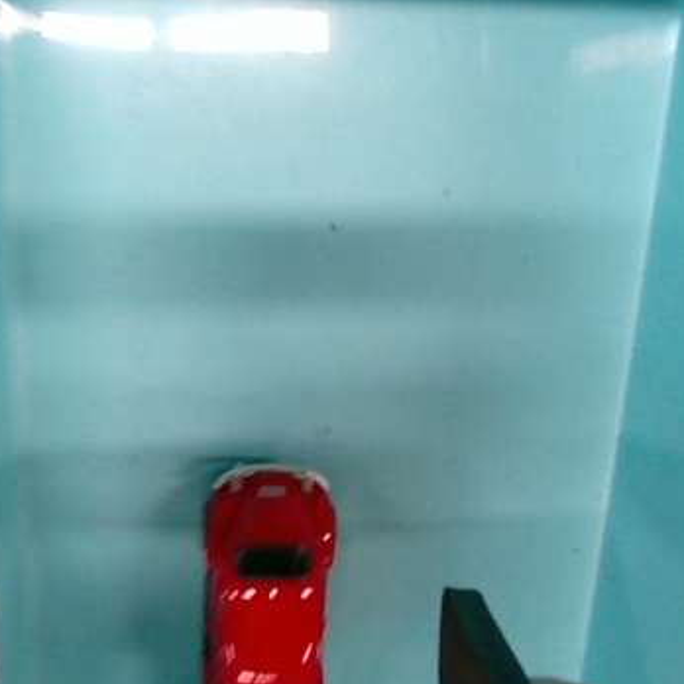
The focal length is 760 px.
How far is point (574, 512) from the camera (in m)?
0.290
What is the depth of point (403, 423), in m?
0.278
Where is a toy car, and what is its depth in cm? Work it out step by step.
Pixel: (272, 535)
Opposite edges: (207, 604), (325, 604)
Span in the image = 325 − 207 = 118 px
Real span ≈ 3.7 cm
Distance from the camera = focal length × real span / span in the image = 760 × 3.7 / 118 = 23.8 cm
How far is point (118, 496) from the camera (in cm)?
27.8
